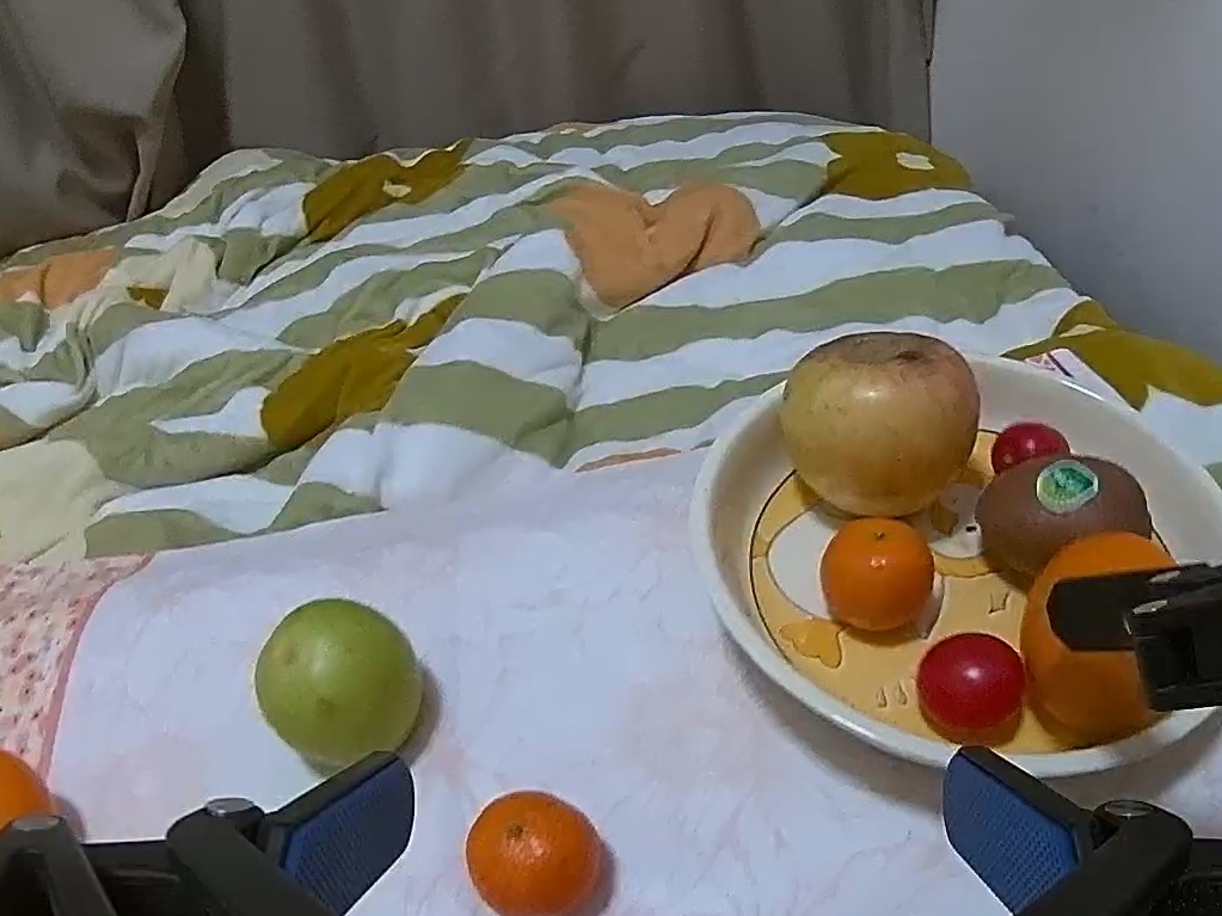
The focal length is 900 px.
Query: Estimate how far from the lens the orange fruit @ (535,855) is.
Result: It's 22.1 centimetres away.
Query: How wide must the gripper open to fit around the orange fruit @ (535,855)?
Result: Around 3.7 centimetres across.
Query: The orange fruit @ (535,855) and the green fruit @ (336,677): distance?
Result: I'd say 8.2 centimetres.
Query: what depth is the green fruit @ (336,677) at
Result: Roughly 24.9 centimetres from the viewpoint.
